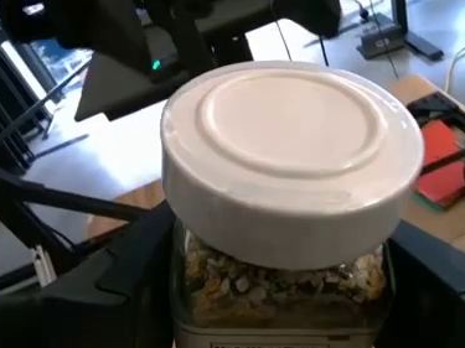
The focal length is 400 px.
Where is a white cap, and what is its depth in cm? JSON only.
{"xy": [293, 150], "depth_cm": 6.4}
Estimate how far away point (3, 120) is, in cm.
277.6
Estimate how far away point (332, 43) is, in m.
2.798
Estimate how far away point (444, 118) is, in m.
0.693
